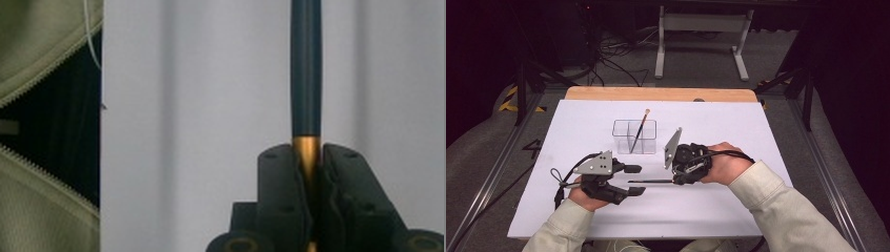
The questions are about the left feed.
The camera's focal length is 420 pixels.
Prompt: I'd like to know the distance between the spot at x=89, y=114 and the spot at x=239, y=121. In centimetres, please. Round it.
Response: 10 centimetres

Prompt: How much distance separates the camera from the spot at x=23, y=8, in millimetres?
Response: 280 millimetres

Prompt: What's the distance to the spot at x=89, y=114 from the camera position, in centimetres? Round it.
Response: 27 centimetres

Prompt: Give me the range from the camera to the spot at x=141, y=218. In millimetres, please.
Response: 233 millimetres

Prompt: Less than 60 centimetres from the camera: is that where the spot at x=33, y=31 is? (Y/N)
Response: Y

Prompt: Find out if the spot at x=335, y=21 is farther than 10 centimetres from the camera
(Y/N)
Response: Y

